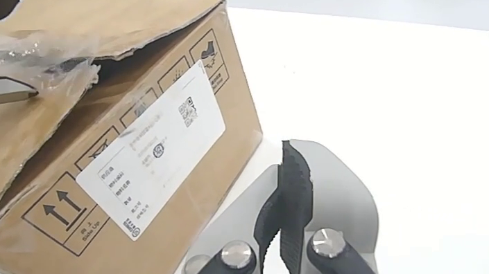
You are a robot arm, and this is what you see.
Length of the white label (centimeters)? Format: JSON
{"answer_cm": 12.7}
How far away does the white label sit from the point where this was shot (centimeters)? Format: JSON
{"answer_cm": 24.4}
